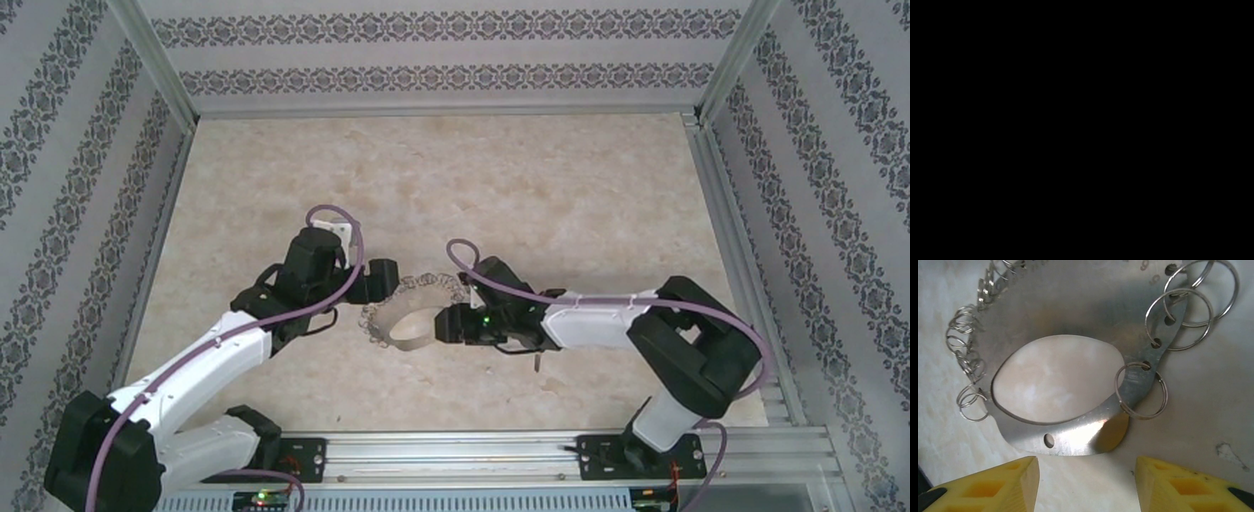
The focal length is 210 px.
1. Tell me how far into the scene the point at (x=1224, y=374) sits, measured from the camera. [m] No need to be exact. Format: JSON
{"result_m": 0.07}
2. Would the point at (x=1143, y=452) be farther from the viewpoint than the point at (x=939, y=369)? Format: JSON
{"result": false}
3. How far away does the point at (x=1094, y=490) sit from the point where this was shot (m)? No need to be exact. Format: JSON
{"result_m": 0.11}
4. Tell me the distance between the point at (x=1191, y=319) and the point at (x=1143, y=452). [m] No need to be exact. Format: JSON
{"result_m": 0.06}
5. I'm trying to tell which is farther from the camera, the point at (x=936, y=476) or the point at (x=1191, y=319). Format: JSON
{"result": "point at (x=936, y=476)"}
